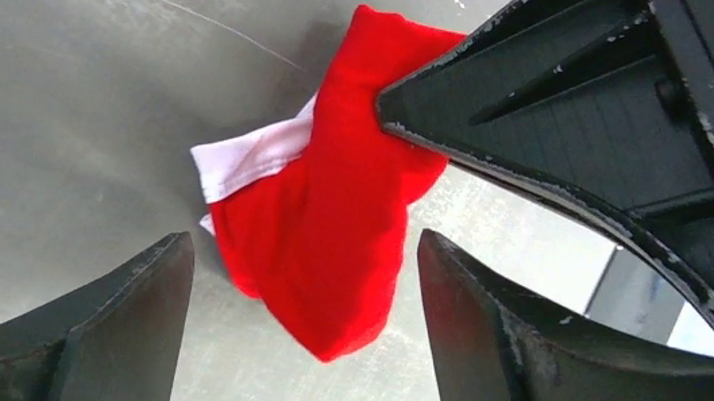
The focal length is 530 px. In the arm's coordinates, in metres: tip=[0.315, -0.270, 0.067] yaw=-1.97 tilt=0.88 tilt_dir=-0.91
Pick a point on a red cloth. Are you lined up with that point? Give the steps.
Red cloth: at (309, 236)
Spot straight below the gripper: (251, 222)
Offset right in the image ≈ 0.012 m
Offset up in the image ≈ -0.002 m
Image right, in the arm's axes = (cos(yaw), sin(yaw)) = (cos(-1.97), sin(-1.97)) = (-0.389, -0.921)
Image up, in the arm's axes = (-sin(yaw), cos(yaw)) = (0.921, -0.389)
Move = offset right · image right + offset up · image up = 0.012 · (-0.389, -0.921) + (-0.002) · (0.921, -0.389) = (-0.007, -0.010) m
Goal = tip + move = (0.315, -0.270) + (-0.007, -0.010) = (0.308, -0.280) m
Distance to move = √((-0.007)² + (-0.010)²) = 0.012 m
Lined up (within 0.02 m)? 0.012 < 0.02, so yes
